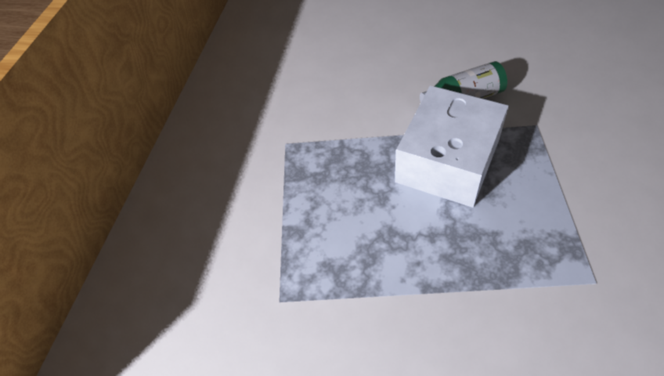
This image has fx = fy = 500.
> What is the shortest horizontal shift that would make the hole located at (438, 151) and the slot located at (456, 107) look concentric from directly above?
0.10 meters.
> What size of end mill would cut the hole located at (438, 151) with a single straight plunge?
0.02 meters.
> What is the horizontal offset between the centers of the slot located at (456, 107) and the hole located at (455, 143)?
0.07 meters.
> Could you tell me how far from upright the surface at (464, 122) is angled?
90 degrees.
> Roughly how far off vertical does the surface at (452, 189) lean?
0 degrees.
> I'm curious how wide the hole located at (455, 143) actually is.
0.02 meters.
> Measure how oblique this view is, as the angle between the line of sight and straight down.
37 degrees.
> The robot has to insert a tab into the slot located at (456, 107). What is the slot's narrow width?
0.02 meters.
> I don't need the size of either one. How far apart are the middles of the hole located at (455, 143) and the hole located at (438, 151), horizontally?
0.03 meters.
